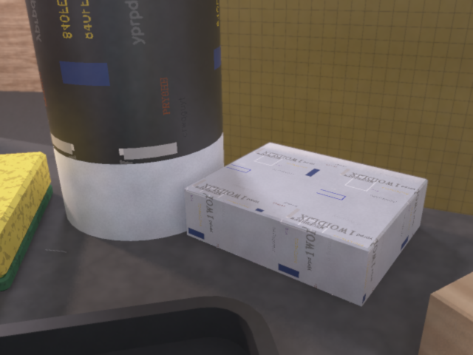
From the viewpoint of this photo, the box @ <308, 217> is 186 millimeters away.
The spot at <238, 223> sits 200 millimeters from the camera.
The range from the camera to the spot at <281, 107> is 626 millimeters.
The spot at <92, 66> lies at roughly 187 millimeters from the camera.
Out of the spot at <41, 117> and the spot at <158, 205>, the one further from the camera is the spot at <41, 117>.
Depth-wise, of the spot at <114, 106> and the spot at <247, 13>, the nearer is the spot at <114, 106>.
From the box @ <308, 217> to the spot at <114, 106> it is 93 millimeters.
